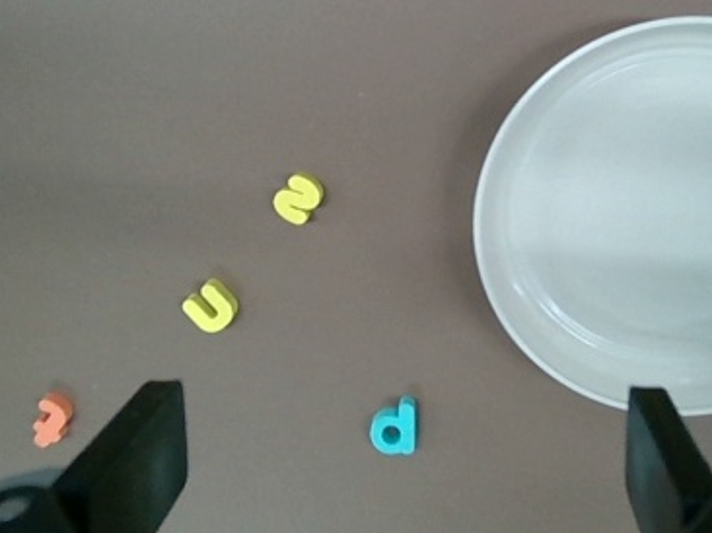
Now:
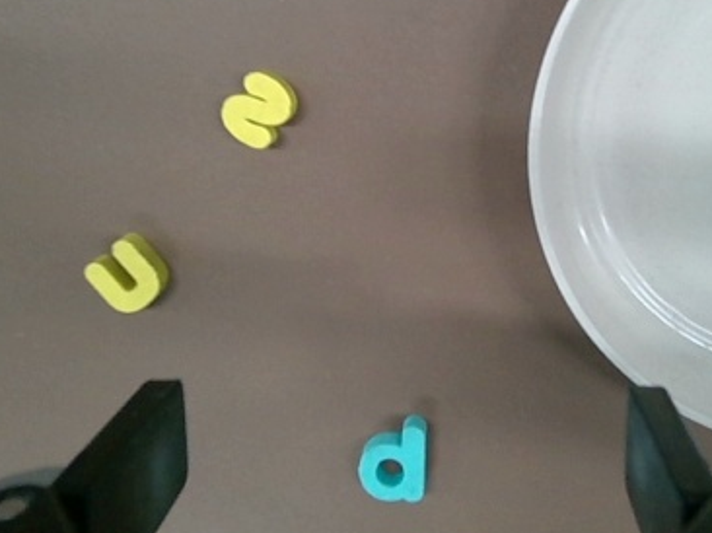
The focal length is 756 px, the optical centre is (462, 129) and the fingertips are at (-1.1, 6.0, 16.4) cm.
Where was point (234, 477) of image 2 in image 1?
[284, 440]
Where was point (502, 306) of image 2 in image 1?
[466, 322]
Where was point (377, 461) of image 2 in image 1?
[382, 427]
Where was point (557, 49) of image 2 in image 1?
[490, 168]
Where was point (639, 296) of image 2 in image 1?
[553, 316]
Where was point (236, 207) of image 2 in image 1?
[283, 261]
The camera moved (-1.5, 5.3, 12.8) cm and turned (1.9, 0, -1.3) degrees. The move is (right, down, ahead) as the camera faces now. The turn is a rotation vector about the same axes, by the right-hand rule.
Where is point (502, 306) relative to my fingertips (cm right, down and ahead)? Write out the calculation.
Match in image 1: (466, 322)
Lens distortion: small
With the camera's turn undone = (466, 322) rotated by (-1.9, 0, 1.3) degrees = (461, 349)
Disparity in y = 349 - 306 = 43 px
Pixels from centre = 349 - 129 = 220 px
Depth = (focal length * move down - pixels from centre * move ahead) / disparity = (756 * 5.3 - 220 * 12.8) / 43 = (4006.8 - 2816) / 43 = 1190.8 / 43 = 27.7 cm
Right of the camera = (x - centre x) * depth / focal length = (502 - 462) * 27.7 / 756 = 1.5 cm
Down from the camera = (y - centre y) * depth / focal length = (306 - 129) * 27.7 / 756 = 6.5 cm
From the fingertips = (right, down, depth) - fingertips = (1.5, 6.5, 27.7) - (-1.1, 6.0, 16.4) = (2.6, 0.5, 11.3) cm
Between the fingers? no
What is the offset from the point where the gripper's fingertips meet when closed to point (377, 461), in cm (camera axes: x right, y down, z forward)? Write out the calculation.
Match in image 1: (382, 427)
Lens distortion: small
With the camera's turn undone = (382, 427) rotated by (-1.9, 0, 1.3) degrees = (374, 454)
Disparity in y = 454 - 461 = -7 px, too small to triangulate
Depth by eye ~ 27.7 cm
Right of the camera = (x - centre x) * depth / focal length = (377 - 462) * 27.7 / 756 = -3.1 cm
Down from the camera = (y - centre y) * depth / focal length = (461 - 129) * 27.7 / 756 = 12.2 cm
From the fingertips = (right, down, depth) - fingertips = (-3.1, 12.2, 27.7) - (-1.1, 6.0, 16.4) = (-2.0, 6.2, 11.3) cm
Between the fingers? no
